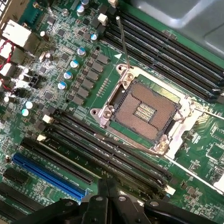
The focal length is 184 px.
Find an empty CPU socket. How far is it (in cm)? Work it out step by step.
Position in the image: (144, 112)
Edges: (121, 98), (167, 126)
Size in the image = sqrt((167 - 121)^2 + (126 - 98)^2) = 54 px
True size: about 5.9 cm
Depth = focal length * true size / size in the image = 184 * 5.9 / 54 = 20.1 cm
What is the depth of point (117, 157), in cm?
20.1
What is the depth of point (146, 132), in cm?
20.2
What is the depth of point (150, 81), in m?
0.20
